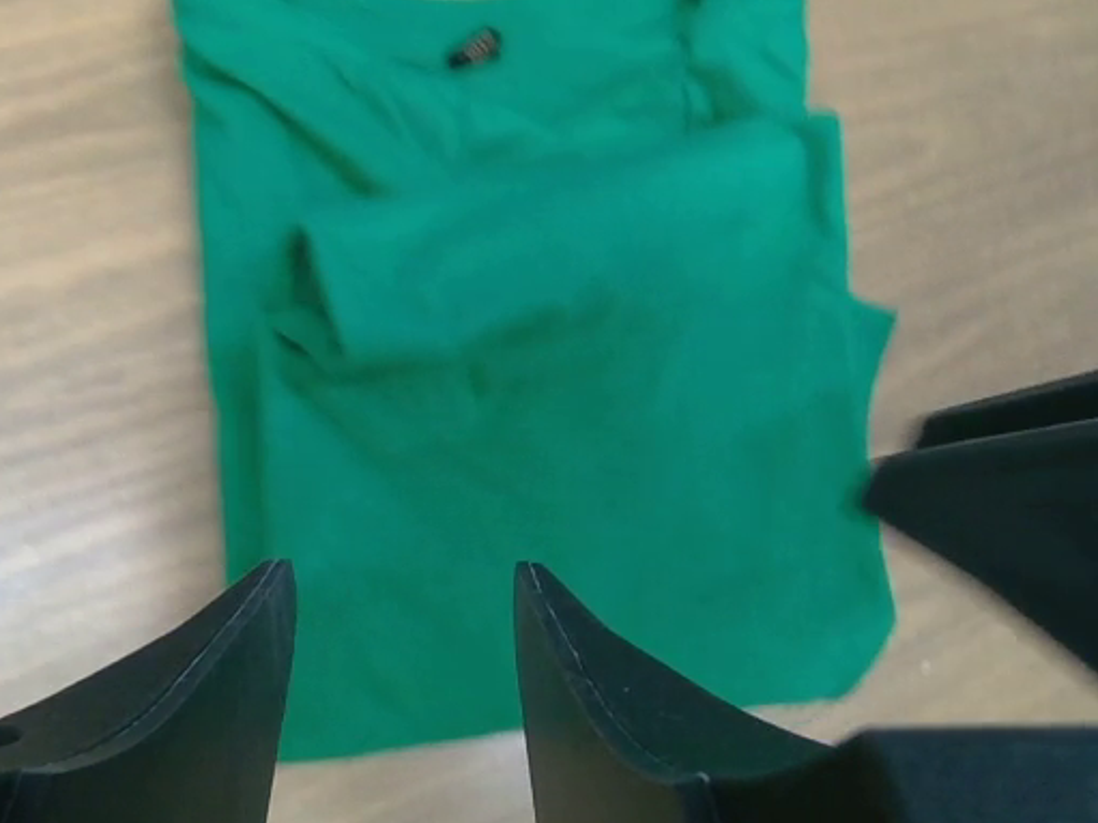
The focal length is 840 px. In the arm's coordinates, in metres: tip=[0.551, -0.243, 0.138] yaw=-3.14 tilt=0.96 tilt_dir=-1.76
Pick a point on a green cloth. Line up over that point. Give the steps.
Green cloth: at (533, 314)
Spot straight below the gripper: (324, 557)
Offset right in the picture ≈ 0.061 m
Offset up in the picture ≈ 0.073 m
Picture right, in the arm's axes = (cos(yaw), sin(yaw)) = (cos(-3.14), sin(-3.14)) = (-1.000, -0.002)
Picture up, in the arm's axes = (-sin(yaw), cos(yaw)) = (0.002, -1.000)
Move = offset right × picture right + offset up × picture up = 0.061 × (-1.000, -0.002) + 0.073 × (0.002, -1.000) = (-0.061, -0.073) m
New position = tip + move = (0.551, -0.243) + (-0.061, -0.073) = (0.490, -0.316) m
Length of the move = √((-0.061)² + (-0.073)²) = 0.095 m
Lined up already (within 0.02 m)? 0.095 ≥ 0.02, so no
